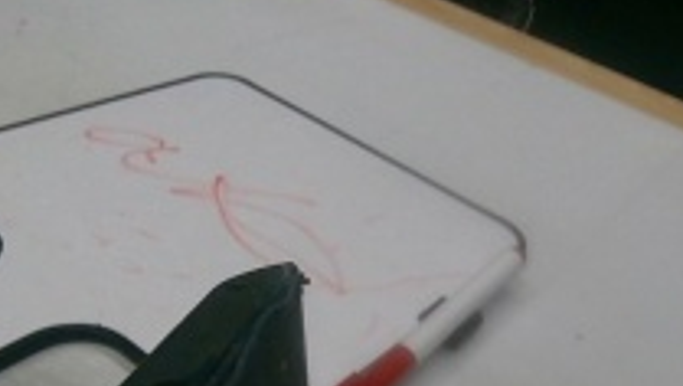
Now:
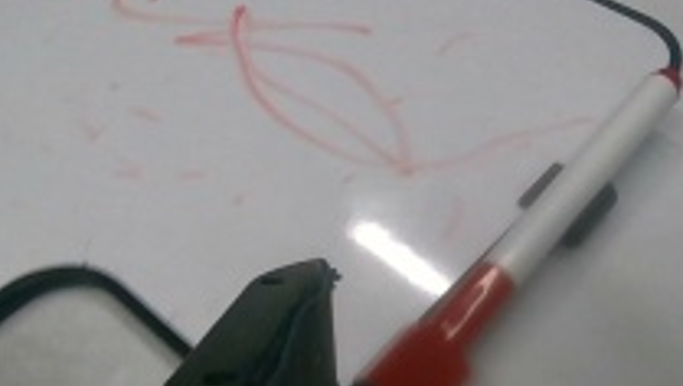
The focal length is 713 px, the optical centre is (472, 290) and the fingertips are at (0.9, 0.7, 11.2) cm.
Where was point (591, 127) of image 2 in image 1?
[466, 278]
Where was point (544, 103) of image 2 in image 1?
[435, 261]
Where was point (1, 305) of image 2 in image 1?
[26, 347]
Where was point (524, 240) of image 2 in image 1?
[423, 336]
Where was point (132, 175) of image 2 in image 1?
[136, 271]
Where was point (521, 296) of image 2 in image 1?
[419, 372]
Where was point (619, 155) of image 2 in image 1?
[486, 294]
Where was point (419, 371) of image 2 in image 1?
out of view
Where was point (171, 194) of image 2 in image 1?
[167, 287]
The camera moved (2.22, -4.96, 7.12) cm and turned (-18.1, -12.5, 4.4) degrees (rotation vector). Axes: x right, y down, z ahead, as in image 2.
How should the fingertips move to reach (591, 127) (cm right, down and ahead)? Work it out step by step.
Match in image 1: (466, 278)
Lens distortion: small
Corrected for the turn = (466, 278) rotated by (18.1, 12.5, -4.4) degrees = (619, 34)
Shift in y = 34 - 127 = -93 px
Pixels from centre = 34 - 290 = -256 px
Depth = (focal length * move down - pixels from centre * move ahead) / shift = (713 * (-4.96) - (-256) * 7.12) / (-93) = (-3536.48 - (-1822.72)) / (-93) = -1713.76 / (-93) = 18.4 cm
Right of the camera = (x - centre x) * depth / focal length = (591 - 472) * 18.4 / 713 = 3.1 cm
Down from the camera = (y - centre y) * depth / focal length = (127 - 290) * 18.4 / 713 = -4.2 cm
From the fingertips = (right, down, depth) - fingertips = (3.1, -4.2, 18.4) - (0.9, 0.7, 11.2) = (2.2, -4.9, 7.2) cm
Is that point where the fingertips would close? no
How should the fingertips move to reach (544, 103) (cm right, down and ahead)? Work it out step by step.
Match in image 1: (435, 261)
Lens distortion: small
Corrected for the turn = (435, 261) rotated by (18.1, 12.5, -4.4) degrees = (584, 19)
Shift in y = 19 - 103 = -84 px
Pixels from centre = 19 - 290 = -271 px
Depth = (focal length * move down - pixels from centre * move ahead) / shift = (713 * (-4.96) - (-271) * 7.12) / (-84) = (-3536.48 - (-1929.52)) / (-84) = -1606.96 / (-84) = 19.1 cm
Right of the camera = (x - centre x) * depth / focal length = (544 - 472) * 19.1 / 713 = 1.9 cm
Down from the camera = (y - centre y) * depth / focal length = (103 - 290) * 19.1 / 713 = -5.0 cm
From the fingertips = (right, down, depth) - fingertips = (1.9, -5.0, 19.1) - (0.9, 0.7, 11.2) = (1.0, -5.7, 7.9) cm
Is that point where the fingertips would close? no
